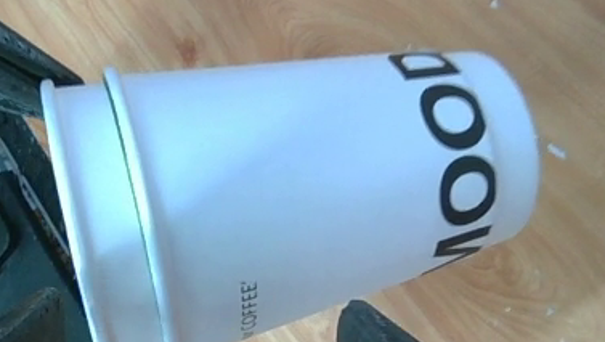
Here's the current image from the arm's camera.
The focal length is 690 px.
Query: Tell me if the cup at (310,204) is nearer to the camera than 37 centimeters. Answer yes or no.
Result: yes
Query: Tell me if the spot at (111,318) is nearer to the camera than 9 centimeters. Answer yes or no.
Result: no
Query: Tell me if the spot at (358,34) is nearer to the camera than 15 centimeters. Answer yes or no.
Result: no
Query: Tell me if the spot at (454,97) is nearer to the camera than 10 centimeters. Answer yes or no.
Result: no
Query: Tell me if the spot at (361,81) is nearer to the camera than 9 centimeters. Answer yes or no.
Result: no
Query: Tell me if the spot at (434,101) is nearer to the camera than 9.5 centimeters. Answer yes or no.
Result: no
